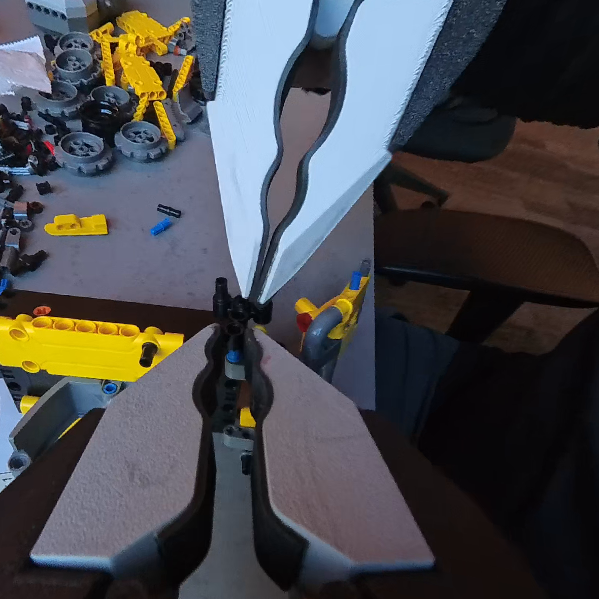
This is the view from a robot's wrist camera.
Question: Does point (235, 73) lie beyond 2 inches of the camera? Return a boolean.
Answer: true

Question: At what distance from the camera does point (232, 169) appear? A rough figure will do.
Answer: 6 inches

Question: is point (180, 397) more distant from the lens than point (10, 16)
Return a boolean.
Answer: false

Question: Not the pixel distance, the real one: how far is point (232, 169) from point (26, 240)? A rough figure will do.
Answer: 7 inches

